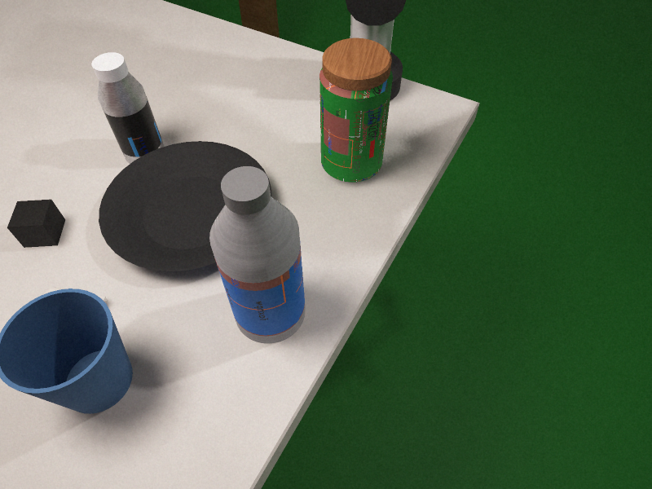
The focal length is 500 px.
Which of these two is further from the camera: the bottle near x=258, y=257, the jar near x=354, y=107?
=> jar
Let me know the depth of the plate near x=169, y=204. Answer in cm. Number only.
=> 51.7
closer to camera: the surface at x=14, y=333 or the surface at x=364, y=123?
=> surface at x=14, y=333
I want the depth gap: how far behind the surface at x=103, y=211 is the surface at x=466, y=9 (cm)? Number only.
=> 164.6
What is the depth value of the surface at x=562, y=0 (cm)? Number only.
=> 217.6
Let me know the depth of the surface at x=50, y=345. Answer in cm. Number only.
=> 38.7
